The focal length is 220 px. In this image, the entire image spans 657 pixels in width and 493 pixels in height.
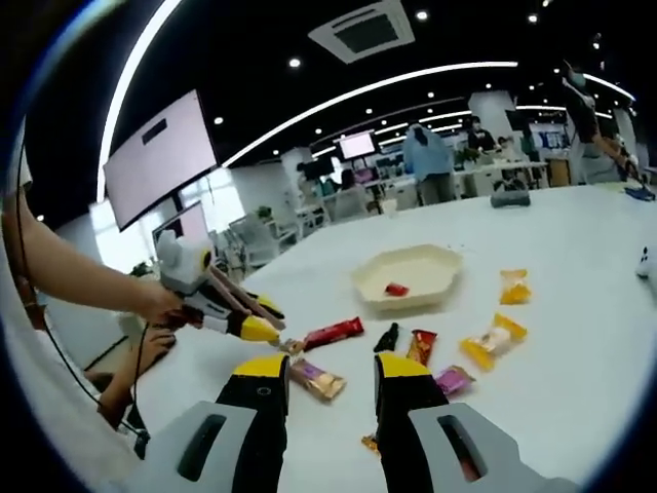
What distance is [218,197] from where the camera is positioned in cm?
429.3

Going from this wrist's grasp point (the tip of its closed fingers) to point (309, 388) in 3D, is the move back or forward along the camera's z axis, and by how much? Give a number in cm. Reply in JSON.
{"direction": "forward", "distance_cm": 10.0}

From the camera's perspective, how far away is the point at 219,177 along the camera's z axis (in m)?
4.356

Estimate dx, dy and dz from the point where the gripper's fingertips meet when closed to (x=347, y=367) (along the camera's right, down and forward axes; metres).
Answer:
(0.007, 0.086, 0.120)

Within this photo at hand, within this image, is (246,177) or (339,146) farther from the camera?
(246,177)

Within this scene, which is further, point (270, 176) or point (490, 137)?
point (270, 176)

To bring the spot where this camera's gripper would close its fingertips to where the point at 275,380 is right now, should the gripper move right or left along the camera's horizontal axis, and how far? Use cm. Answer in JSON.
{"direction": "left", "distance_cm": 3.7}

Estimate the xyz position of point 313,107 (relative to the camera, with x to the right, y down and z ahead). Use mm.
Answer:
(-348, -2697, 3316)

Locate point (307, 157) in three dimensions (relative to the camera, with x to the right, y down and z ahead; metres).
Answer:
(-0.641, -2.468, 5.134)

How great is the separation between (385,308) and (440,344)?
4.31 inches

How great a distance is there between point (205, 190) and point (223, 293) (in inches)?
192.53

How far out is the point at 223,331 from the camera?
0.236 metres

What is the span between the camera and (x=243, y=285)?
28.07 inches

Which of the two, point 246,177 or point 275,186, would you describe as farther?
point 275,186

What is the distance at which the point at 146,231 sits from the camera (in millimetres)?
2920

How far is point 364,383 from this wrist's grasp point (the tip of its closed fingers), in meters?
0.128

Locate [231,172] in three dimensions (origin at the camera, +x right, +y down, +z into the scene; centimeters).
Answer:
(-244.3, -199.4, 458.5)

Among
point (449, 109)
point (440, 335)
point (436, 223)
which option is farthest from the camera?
point (449, 109)

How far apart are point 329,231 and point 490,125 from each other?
5210 millimetres

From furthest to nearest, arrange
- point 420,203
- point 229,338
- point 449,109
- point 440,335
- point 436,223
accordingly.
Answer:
point 449,109
point 420,203
point 436,223
point 229,338
point 440,335

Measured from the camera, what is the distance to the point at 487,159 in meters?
2.526

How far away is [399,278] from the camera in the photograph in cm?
40.9

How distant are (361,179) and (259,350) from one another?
285.2 cm

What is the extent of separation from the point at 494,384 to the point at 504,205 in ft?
2.351

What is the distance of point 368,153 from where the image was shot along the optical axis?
2.723 meters

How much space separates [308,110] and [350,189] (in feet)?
7.844

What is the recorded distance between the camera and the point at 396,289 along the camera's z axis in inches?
14.02
